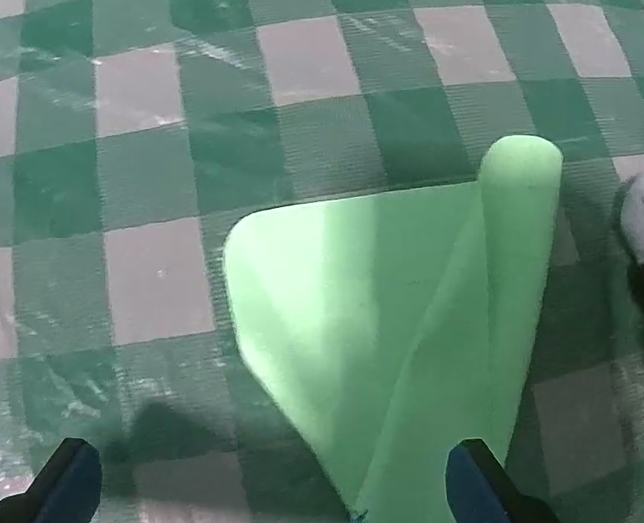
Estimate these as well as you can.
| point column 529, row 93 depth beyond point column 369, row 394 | 3cm |
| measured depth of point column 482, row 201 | 16cm |
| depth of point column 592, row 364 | 15cm |
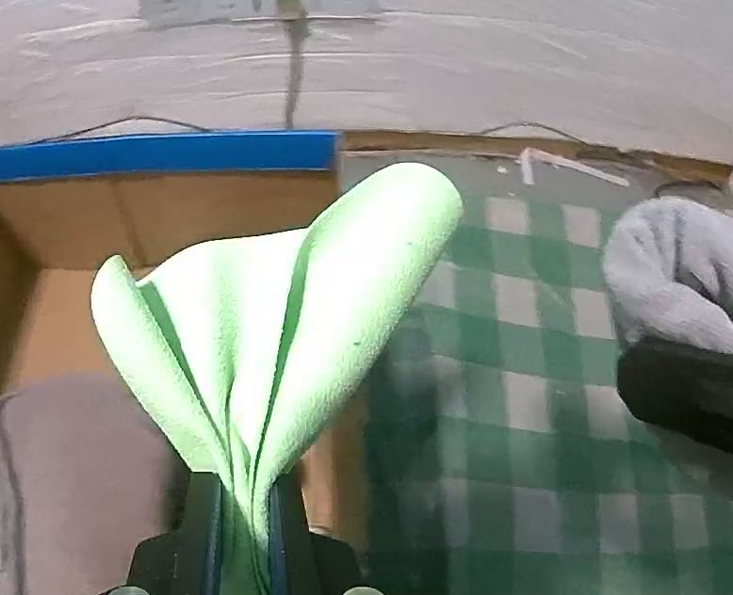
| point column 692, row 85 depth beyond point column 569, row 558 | 62cm |
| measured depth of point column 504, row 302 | 37cm |
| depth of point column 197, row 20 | 78cm |
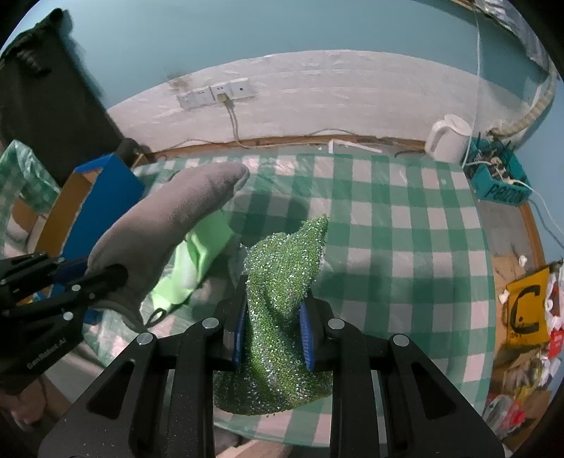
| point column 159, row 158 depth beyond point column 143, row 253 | 95cm |
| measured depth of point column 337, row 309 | 24cm |
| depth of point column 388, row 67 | 52cm |
